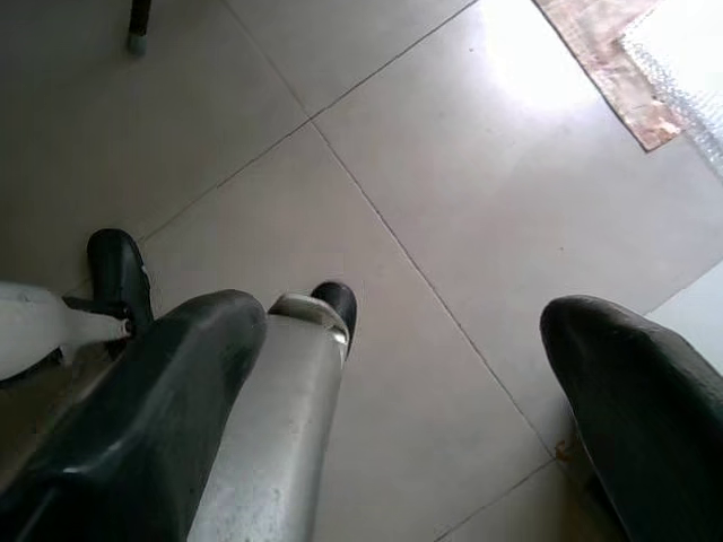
the spot at pixel (x=462, y=280) vs the spot at pixel (x=559, y=329) closest = the spot at pixel (x=559, y=329)
measured depth of the spot at pixel (x=476, y=420) = 25.3in
the spot at pixel (x=358, y=477) range from camera = 25.4in
depth at the spot at pixel (x=262, y=19) = 25.3in
lens-to-spot at pixel (x=455, y=82) distance = 25.2in
